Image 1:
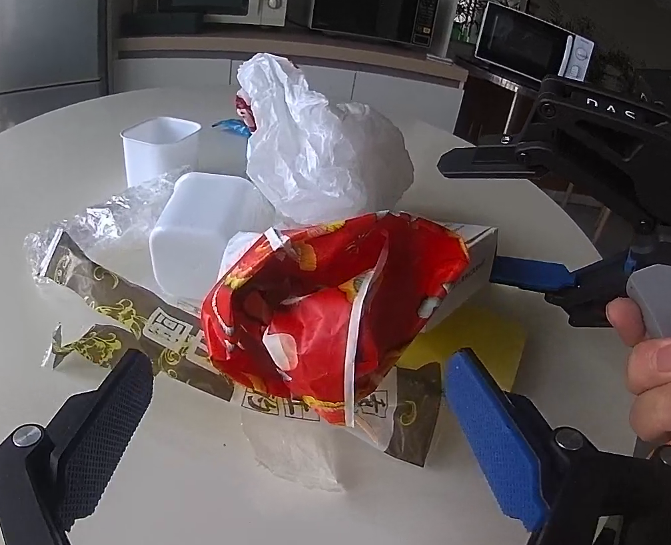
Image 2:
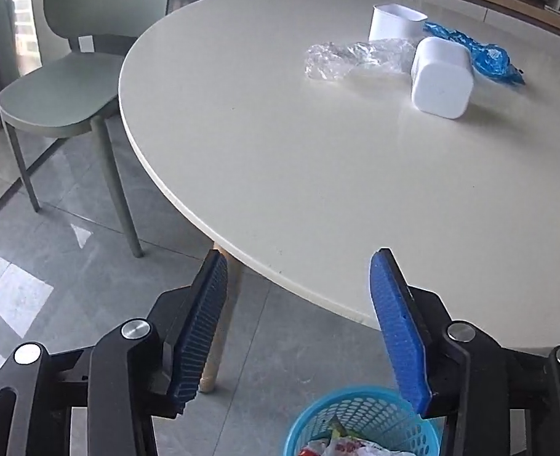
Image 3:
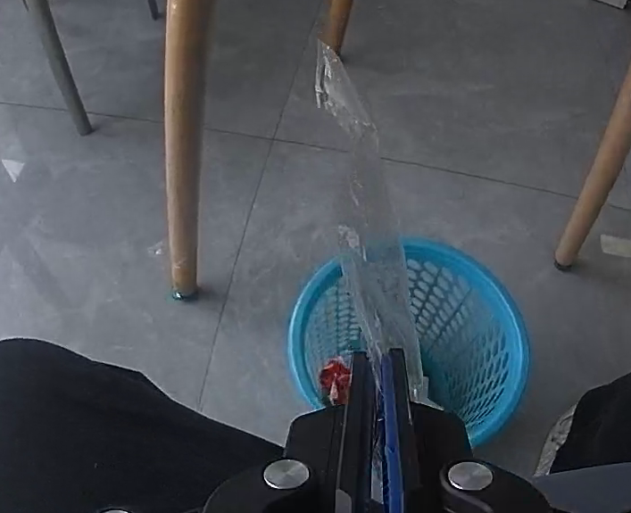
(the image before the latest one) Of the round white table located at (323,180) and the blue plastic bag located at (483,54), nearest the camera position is the round white table.
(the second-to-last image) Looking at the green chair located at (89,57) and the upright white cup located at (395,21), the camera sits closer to the upright white cup.
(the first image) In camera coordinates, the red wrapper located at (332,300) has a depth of 0.138 m.
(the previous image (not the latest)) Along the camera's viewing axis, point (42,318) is 0.873 m out.
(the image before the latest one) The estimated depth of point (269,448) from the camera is 0.742 m.
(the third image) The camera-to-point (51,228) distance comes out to 0.925 m.
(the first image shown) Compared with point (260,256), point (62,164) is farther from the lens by 0.215 m.
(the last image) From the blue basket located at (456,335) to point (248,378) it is 0.314 m.
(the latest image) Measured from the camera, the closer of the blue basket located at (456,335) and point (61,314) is the blue basket located at (456,335).
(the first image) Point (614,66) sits 1.852 m from the camera.
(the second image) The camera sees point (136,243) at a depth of 1.013 m.
